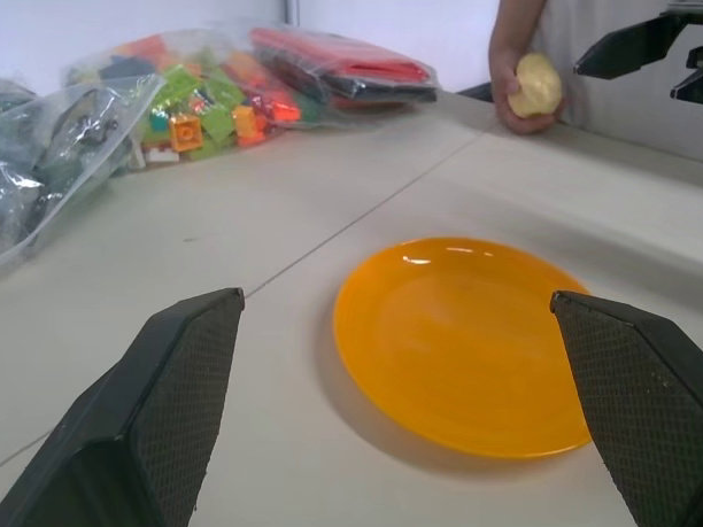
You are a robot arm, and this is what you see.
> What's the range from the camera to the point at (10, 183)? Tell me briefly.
Maybe 0.353 m.
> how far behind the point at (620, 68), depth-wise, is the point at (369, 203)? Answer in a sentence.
My estimate is 0.162 m.
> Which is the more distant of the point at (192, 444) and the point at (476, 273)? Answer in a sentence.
The point at (476, 273) is the more distant one.
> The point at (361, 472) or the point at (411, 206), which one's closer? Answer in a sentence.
The closer one is the point at (361, 472).
